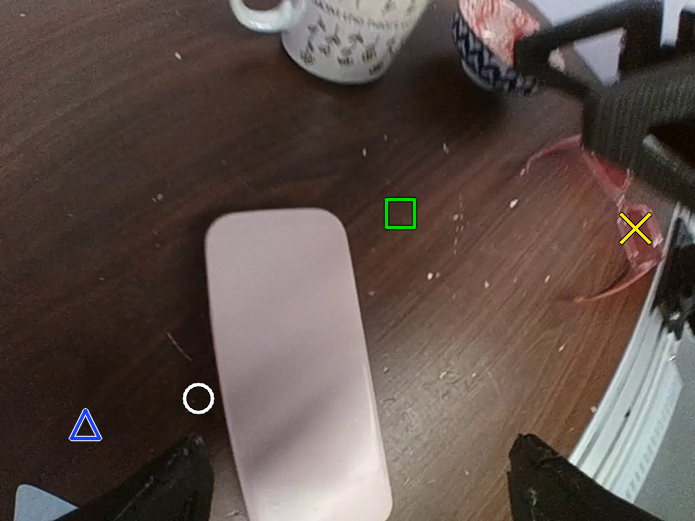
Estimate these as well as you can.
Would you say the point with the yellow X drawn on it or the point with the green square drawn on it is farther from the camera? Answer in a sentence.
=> Of the point with the yellow X drawn on it and the point with the green square drawn on it, the more distant from the viewpoint is the point with the yellow X drawn on it.
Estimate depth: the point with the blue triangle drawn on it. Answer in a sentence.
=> Relative to the camera, the point with the blue triangle drawn on it sits at a depth of 13.9 centimeters.
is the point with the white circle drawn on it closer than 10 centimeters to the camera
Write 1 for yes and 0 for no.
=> 0
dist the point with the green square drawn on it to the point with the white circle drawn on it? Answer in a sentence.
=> As the crow flies, the point with the green square drawn on it to the point with the white circle drawn on it is 15.9 centimeters.
